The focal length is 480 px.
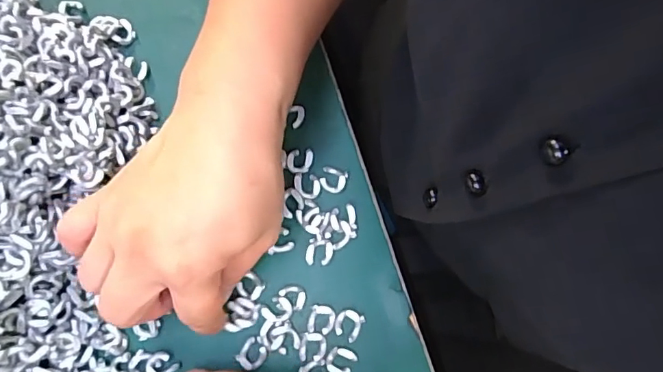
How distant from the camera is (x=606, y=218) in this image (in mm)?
159

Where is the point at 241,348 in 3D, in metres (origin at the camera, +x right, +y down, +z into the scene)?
(-0.050, 0.091, 0.267)

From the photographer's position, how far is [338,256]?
27.5cm

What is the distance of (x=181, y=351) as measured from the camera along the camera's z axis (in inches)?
10.61

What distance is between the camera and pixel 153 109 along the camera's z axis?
291 millimetres

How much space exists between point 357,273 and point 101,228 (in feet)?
0.445

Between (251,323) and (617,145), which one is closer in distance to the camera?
(617,145)

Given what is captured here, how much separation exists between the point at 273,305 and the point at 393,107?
141 mm

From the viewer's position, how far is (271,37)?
0.698ft

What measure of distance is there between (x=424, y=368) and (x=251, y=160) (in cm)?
15.2

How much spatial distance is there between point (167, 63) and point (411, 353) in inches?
9.05

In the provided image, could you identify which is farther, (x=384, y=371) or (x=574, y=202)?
(x=384, y=371)

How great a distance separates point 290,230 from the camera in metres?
0.279

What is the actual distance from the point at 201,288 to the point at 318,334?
8.3 cm

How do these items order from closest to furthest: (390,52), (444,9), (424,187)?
(444,9)
(424,187)
(390,52)

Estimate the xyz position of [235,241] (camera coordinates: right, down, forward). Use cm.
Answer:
(-4.2, 2.4, 20.9)

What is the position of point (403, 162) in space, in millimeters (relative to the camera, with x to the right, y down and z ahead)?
(42, -14, 277)

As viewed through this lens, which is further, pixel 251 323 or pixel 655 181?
pixel 251 323

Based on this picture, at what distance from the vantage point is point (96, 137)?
0.855ft

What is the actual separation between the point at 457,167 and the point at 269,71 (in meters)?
0.094

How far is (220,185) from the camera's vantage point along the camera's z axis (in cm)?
20.5

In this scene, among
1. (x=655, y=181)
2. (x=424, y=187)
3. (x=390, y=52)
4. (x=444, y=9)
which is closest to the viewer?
(x=655, y=181)

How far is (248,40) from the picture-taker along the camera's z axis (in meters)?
0.210
